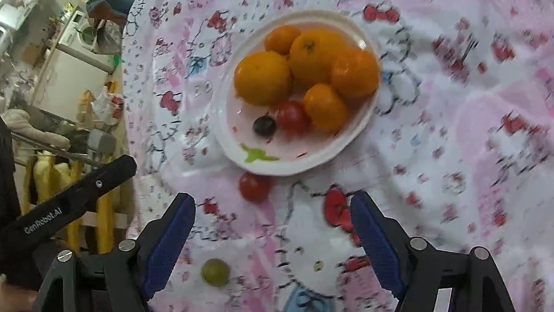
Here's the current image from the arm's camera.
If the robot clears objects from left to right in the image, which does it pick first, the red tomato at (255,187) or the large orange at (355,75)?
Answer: the red tomato
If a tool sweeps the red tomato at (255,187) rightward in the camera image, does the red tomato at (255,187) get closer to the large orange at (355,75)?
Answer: yes
